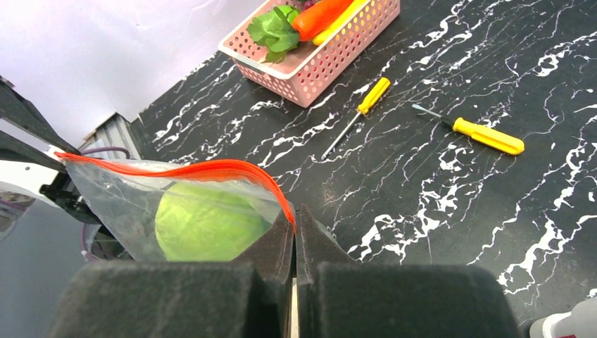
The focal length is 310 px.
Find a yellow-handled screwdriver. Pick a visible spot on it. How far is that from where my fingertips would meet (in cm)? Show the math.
Where the fingertips would meet: pixel (295, 211), depth ≈ 14.9 cm
Yellow-handled screwdriver: pixel (506, 144), depth ≈ 36.1 cm
Ahead = object depth - fingertip depth = 36.1 - 14.9 = 21.2 cm
Right of the fingertips ≈ 25.0 cm
Down from the fingertips ≈ -5.3 cm
Total distance = √(ahead² + right² + down²) = √(21.2² + 25.0² + (-5.3)²) = 33.2 cm
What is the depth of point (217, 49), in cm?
73.6
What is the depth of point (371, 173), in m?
0.419
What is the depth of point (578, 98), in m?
0.377
